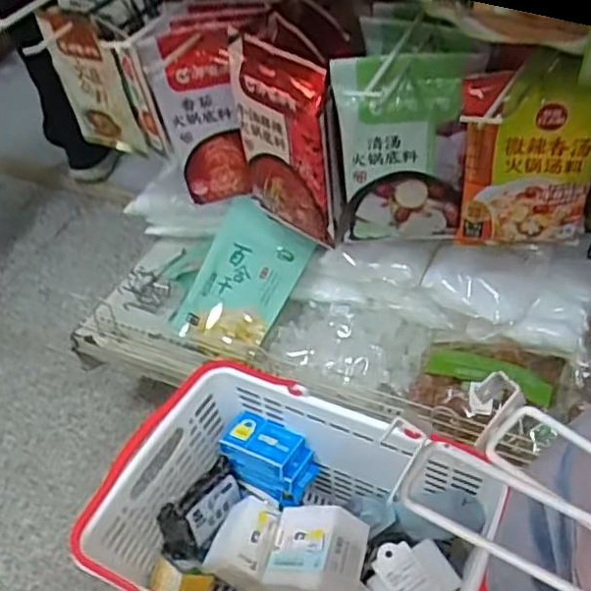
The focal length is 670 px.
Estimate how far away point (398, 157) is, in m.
0.744
